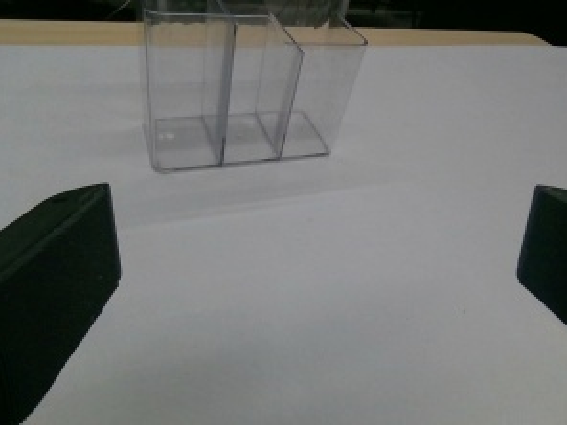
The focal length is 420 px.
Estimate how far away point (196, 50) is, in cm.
21.3
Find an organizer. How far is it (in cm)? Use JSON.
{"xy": [253, 54], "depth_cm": 22.5}
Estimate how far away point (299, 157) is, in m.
0.296
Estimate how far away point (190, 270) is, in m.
0.214
